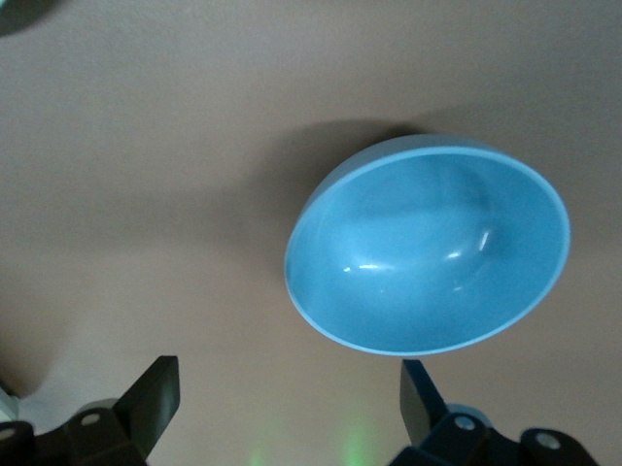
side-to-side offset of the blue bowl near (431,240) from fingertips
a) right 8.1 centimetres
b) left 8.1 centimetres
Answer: a
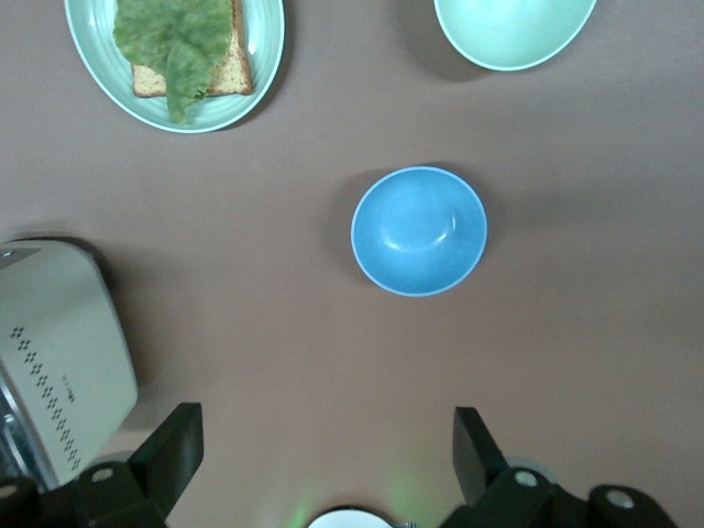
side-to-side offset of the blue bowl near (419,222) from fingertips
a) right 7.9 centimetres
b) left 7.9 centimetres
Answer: a
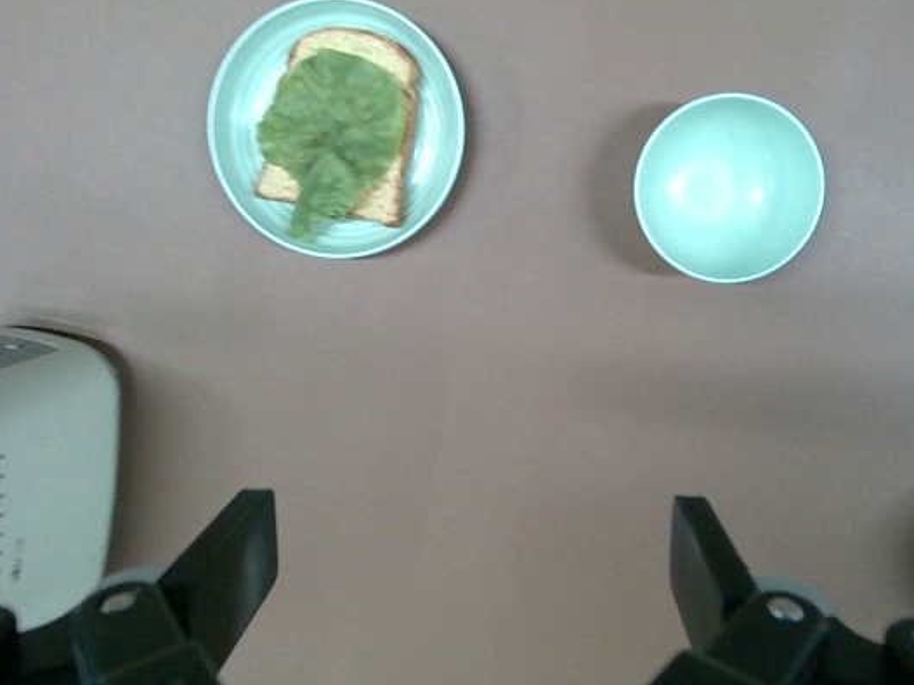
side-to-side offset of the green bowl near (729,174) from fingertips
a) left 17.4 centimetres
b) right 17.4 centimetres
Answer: b
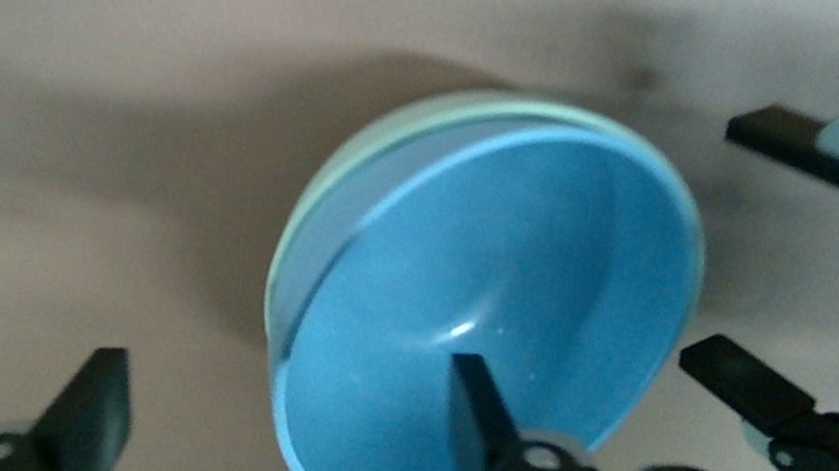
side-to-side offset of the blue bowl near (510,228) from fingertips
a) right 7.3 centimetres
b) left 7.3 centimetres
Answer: a
